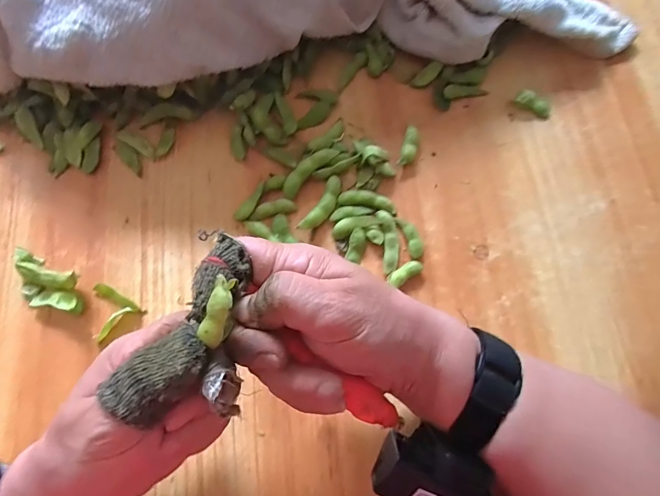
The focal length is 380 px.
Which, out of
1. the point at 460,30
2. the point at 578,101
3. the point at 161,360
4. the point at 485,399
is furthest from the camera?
the point at 578,101

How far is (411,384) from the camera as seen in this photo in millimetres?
209

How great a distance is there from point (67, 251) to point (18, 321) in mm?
61

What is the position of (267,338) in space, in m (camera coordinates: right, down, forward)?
(-0.030, 0.043, 0.180)

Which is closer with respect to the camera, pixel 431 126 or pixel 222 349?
pixel 222 349

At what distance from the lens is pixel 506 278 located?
0.30m

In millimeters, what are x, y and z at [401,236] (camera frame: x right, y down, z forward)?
(57, -9, 302)

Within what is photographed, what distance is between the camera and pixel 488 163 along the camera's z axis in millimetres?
324

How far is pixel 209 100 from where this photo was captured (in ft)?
1.07

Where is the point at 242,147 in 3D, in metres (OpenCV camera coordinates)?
(-0.074, -0.085, 0.321)

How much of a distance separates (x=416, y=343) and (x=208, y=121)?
26.0cm

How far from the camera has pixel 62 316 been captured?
0.945ft

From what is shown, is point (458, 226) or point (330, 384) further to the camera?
point (458, 226)

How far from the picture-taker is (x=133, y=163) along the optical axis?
1.042 ft

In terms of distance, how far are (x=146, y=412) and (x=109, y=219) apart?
19.8cm

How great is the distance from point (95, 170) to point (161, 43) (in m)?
0.12

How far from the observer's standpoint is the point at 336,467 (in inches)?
10.29

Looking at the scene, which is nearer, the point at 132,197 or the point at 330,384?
the point at 330,384

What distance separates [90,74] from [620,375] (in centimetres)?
44.4

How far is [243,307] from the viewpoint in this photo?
0.18 meters

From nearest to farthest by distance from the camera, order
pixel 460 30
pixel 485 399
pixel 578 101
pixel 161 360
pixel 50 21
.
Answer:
pixel 161 360 → pixel 485 399 → pixel 50 21 → pixel 460 30 → pixel 578 101

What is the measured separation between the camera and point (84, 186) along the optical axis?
31.8cm

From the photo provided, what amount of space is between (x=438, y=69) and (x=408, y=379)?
0.890 feet
